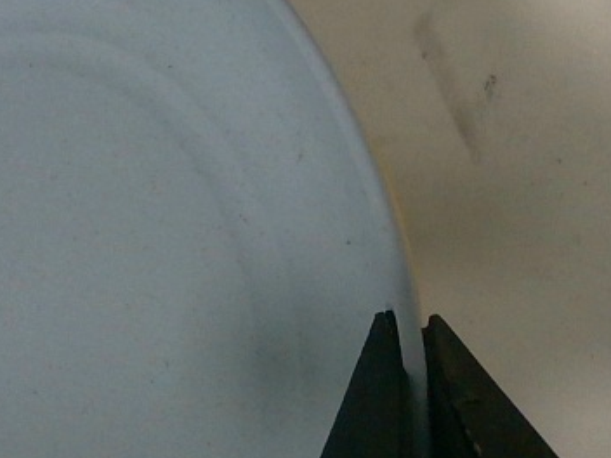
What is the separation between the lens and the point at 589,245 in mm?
160

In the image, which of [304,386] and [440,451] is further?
[304,386]

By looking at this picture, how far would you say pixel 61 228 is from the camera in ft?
0.474

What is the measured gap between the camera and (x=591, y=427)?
0.157 metres

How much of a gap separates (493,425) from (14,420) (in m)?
0.107

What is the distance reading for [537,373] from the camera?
16.2 centimetres

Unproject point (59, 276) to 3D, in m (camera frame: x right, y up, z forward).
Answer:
(-0.050, -0.010, 0.143)

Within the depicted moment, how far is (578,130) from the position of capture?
16.3 centimetres

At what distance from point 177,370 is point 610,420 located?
96 mm

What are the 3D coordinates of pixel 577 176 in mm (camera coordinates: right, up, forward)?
(65, 13, 162)

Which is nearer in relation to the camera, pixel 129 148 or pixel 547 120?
pixel 129 148

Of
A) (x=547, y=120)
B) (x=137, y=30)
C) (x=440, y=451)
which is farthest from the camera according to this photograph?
(x=547, y=120)

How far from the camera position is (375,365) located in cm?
8.6

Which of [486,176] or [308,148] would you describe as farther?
[486,176]

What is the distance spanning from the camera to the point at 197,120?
0.442 feet

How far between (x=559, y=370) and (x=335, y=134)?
0.094 metres

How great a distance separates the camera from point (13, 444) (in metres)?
0.145

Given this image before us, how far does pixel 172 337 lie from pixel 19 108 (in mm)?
64

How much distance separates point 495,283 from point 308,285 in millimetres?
64

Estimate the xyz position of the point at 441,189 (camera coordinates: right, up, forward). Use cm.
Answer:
(3.5, 1.0, 17.4)

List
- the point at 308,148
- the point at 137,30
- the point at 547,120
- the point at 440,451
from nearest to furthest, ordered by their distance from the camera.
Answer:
the point at 440,451 → the point at 308,148 → the point at 137,30 → the point at 547,120

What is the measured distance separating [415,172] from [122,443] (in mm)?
94

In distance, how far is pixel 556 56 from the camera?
16.7 centimetres
